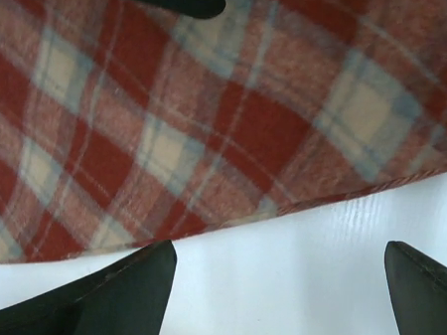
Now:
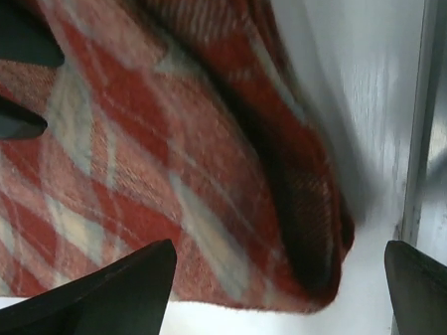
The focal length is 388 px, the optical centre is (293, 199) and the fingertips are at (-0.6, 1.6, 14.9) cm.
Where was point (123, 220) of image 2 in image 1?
[235, 133]
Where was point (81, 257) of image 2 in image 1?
[155, 190]
